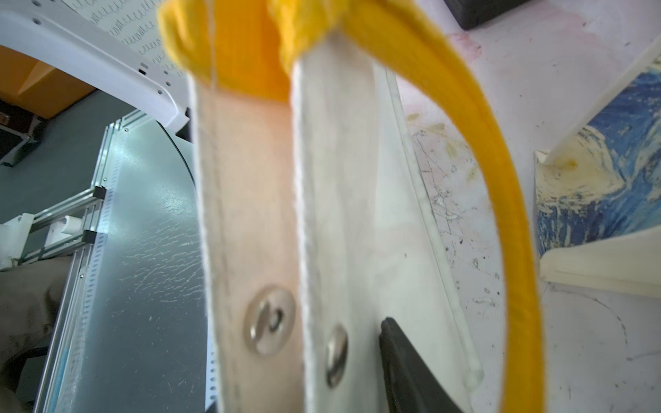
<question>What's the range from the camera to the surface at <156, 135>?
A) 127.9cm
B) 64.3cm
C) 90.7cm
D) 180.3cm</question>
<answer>B) 64.3cm</answer>
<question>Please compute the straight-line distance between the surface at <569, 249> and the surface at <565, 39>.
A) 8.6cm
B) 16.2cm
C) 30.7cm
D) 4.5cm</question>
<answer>C) 30.7cm</answer>
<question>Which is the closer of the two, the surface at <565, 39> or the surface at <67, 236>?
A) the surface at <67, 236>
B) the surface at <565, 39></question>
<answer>B) the surface at <565, 39></answer>
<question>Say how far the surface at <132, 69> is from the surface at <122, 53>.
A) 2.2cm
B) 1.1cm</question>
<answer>A) 2.2cm</answer>
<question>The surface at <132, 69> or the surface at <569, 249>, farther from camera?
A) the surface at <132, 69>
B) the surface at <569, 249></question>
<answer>A) the surface at <132, 69></answer>
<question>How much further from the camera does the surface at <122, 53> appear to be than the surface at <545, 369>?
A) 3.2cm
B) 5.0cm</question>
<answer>B) 5.0cm</answer>
